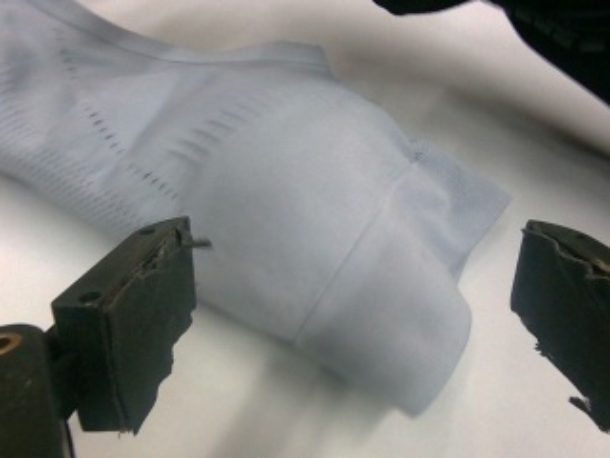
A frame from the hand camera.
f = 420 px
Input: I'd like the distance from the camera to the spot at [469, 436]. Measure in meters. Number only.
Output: 0.181
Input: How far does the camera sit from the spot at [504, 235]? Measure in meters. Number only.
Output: 0.241
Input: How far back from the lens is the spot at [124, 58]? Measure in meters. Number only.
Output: 0.239
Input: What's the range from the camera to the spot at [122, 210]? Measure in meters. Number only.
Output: 0.184
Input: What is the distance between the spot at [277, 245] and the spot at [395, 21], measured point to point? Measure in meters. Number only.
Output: 0.266
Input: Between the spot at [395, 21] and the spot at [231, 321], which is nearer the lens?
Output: spot at [231, 321]
